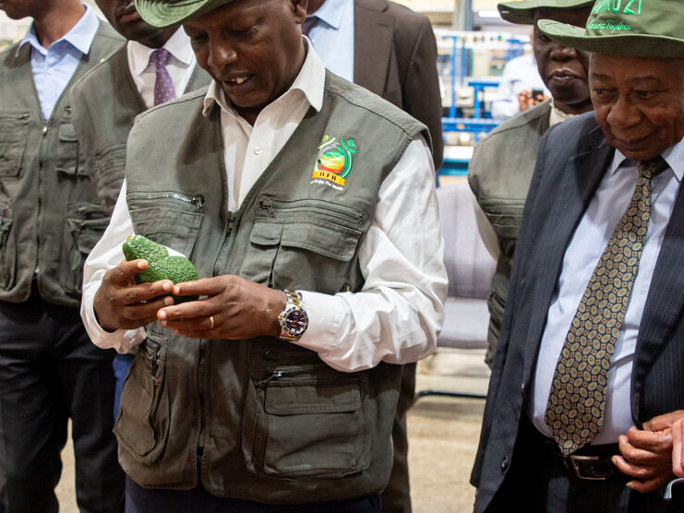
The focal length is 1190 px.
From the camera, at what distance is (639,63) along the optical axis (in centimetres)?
205

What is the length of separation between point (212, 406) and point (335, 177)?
0.46 meters

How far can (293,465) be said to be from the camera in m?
2.05

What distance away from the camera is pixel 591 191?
7.29ft

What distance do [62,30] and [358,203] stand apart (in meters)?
1.57

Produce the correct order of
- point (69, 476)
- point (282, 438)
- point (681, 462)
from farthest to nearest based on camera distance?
1. point (69, 476)
2. point (282, 438)
3. point (681, 462)

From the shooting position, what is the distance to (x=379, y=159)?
215 centimetres

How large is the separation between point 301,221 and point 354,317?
0.64 feet

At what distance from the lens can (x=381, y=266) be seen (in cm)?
216

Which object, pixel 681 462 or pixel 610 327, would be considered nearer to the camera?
pixel 681 462

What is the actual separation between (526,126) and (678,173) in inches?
50.0

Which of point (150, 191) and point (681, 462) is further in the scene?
point (150, 191)

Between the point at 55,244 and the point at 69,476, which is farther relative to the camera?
the point at 69,476

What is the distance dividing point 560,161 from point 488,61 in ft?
60.2

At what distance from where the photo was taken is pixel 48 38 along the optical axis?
132 inches

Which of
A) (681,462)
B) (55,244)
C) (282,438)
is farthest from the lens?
(55,244)

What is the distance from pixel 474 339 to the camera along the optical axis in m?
5.24

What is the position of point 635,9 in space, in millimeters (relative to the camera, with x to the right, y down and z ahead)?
(498, -418, 1998)

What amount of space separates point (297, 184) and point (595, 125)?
60 centimetres

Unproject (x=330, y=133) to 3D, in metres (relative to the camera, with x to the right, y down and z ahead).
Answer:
(-0.02, -0.22, 2.16)

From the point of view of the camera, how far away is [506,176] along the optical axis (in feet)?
10.6

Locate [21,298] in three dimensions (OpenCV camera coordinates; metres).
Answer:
(-0.83, 0.11, 3.10)

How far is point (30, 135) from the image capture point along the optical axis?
3186 mm
